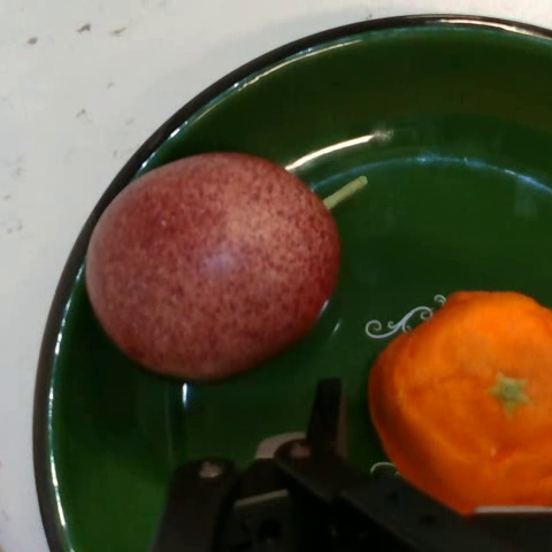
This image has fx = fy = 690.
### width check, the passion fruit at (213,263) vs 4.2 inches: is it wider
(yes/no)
no

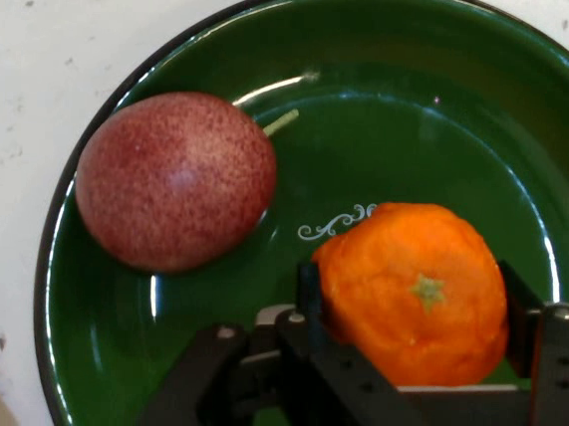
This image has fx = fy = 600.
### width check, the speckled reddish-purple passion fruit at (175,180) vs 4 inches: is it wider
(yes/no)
no

